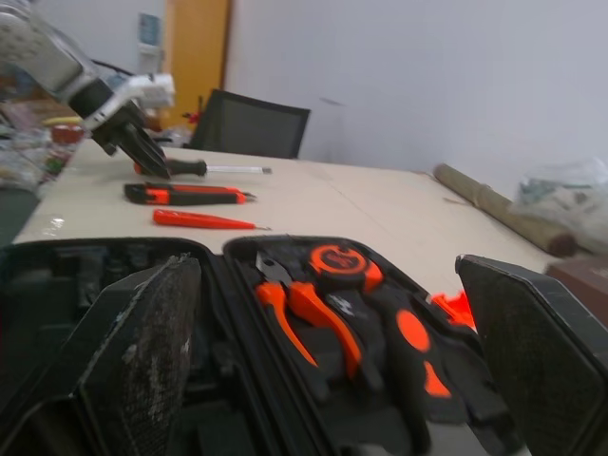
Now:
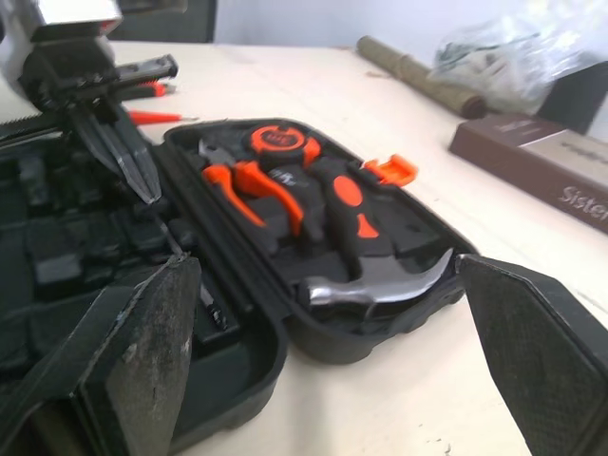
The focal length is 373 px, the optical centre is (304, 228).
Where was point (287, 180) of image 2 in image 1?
[344, 309]
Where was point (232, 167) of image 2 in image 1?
[287, 287]
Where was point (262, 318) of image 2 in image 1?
out of view
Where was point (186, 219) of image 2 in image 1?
[231, 345]
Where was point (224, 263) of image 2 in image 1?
[258, 407]
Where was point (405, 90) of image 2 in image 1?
[482, 219]
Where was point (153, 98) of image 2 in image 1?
[230, 204]
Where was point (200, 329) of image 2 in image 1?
out of view
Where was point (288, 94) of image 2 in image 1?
[360, 212]
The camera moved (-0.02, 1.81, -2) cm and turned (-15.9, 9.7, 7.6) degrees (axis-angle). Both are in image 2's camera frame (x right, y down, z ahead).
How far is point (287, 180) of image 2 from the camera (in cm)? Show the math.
Match in image 1: (344, 309)
Lens distortion: small
Corrected for the turn = (344, 309) rotated by (15.9, -9.7, -7.6) degrees = (284, 202)
Parallax in y = 202 − 180 = 22 px
Pixels from centre = 202 − 228 = -26 px
Depth = (focal length × move down − pixels from centre × move ahead) ÷ parallax = (373 × 1.81 − (-26) × (-2)) ÷ 22 = (675.13 − 52) ÷ 22 = 623.13 ÷ 22 = 28.3 cm
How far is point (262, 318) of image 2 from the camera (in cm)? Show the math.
Match in image 1: out of view, so can't triangulate
Depth ≈ 17.4 cm
